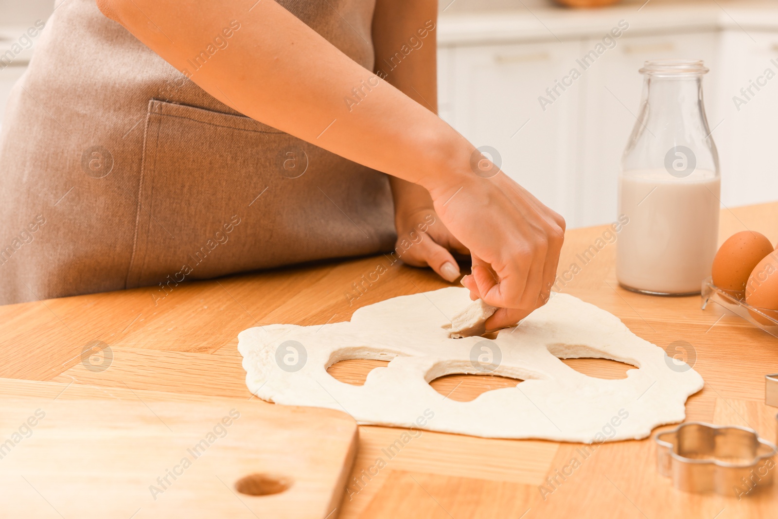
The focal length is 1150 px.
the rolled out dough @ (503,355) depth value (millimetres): 947
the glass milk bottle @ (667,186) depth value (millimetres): 1077
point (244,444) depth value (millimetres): 789
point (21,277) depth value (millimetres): 1171
